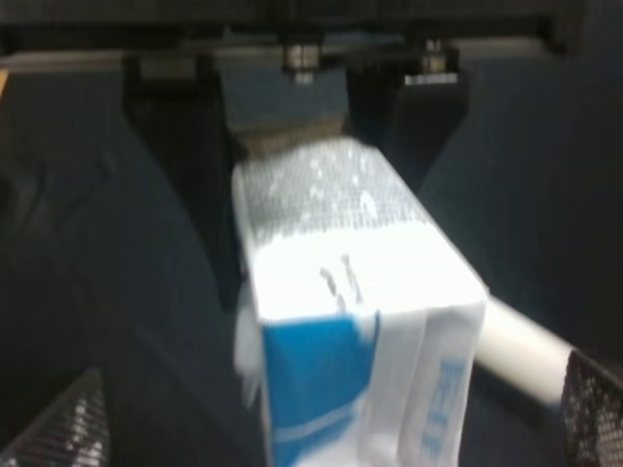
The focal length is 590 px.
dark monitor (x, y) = No dark monitor in view
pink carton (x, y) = No pink carton in view
carton position in the image = <350, 321>
farther target (the point at <564, 161>, the point at <145, 271>) = The point at <564, 161>
